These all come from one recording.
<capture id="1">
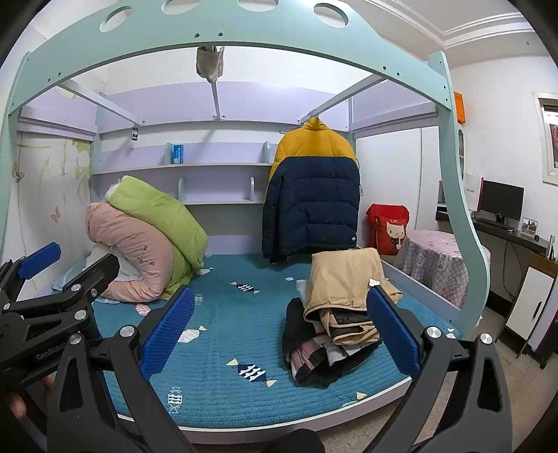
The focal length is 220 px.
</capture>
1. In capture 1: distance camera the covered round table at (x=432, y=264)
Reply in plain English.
The covered round table at (x=432, y=264) lies at roughly 83 cm from the camera.
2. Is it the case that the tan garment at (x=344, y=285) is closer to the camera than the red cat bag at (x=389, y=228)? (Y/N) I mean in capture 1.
Y
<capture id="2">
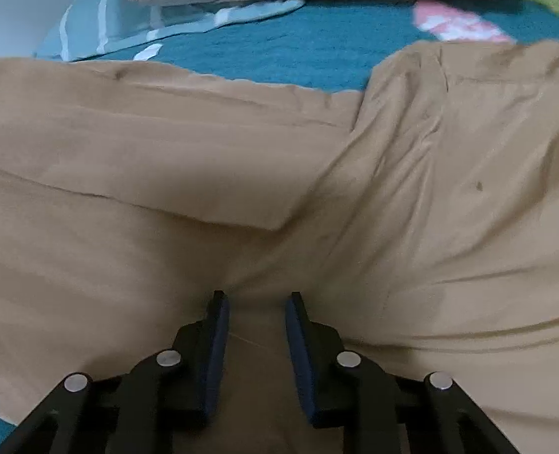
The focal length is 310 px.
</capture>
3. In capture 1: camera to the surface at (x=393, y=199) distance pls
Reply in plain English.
The estimated depth of the surface at (x=393, y=199) from the camera is 171 cm.
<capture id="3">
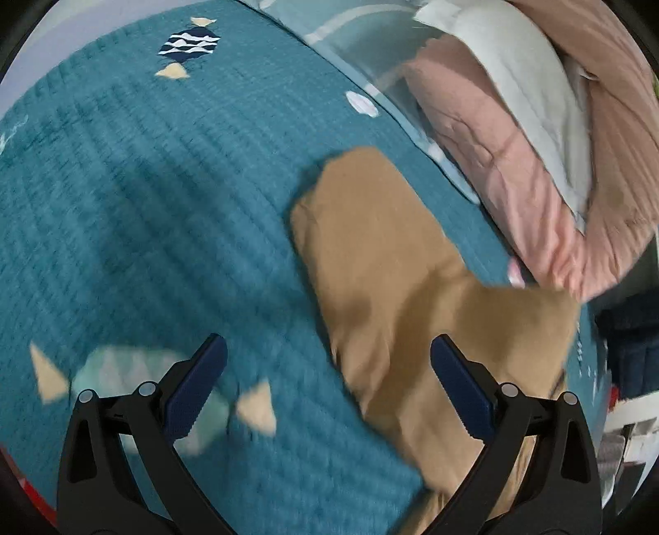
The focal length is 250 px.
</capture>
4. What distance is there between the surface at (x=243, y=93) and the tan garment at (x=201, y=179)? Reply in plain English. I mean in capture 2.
The Euclidean distance from the surface at (x=243, y=93) to the tan garment at (x=201, y=179) measures 6 cm.
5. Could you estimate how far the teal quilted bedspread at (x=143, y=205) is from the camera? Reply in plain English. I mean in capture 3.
The camera sees the teal quilted bedspread at (x=143, y=205) at a depth of 9 cm.
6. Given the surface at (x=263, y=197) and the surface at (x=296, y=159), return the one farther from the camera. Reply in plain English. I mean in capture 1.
Between the surface at (x=263, y=197) and the surface at (x=296, y=159), the more distant from the lens is the surface at (x=263, y=197).
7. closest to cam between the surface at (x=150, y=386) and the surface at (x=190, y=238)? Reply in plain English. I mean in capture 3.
Of the surface at (x=150, y=386) and the surface at (x=190, y=238), the shallower in depth is the surface at (x=150, y=386).
